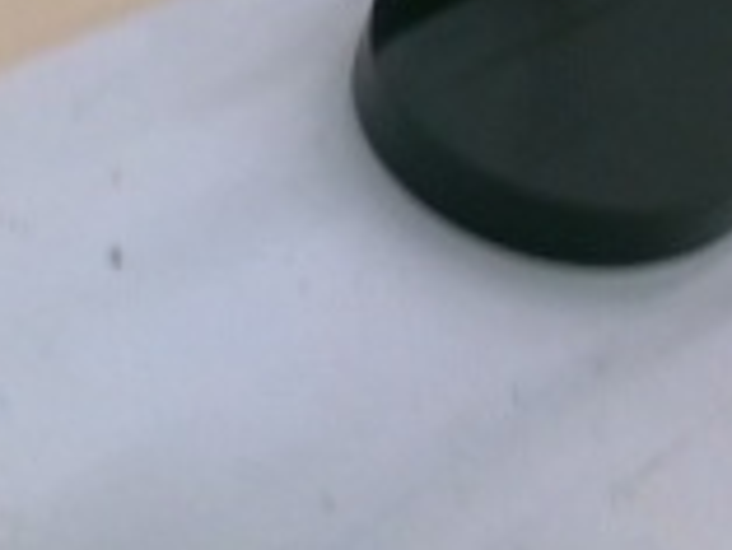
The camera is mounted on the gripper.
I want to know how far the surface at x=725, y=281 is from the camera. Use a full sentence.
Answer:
Seen from the camera, the surface at x=725, y=281 lies at a depth of 0.331 meters.
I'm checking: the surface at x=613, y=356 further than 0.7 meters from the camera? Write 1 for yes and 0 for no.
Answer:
0
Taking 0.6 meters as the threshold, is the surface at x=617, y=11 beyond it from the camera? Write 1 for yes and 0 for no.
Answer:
0
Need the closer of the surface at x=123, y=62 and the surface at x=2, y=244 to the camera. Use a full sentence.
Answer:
The surface at x=123, y=62 and the surface at x=2, y=244 differ in depth, and the closer of them is the surface at x=2, y=244.
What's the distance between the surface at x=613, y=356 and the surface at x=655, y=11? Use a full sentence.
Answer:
The surface at x=613, y=356 and the surface at x=655, y=11 sit about 0.167 meters from each other.
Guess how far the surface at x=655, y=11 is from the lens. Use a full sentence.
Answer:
From the lens, the surface at x=655, y=11 is about 0.409 meters away.
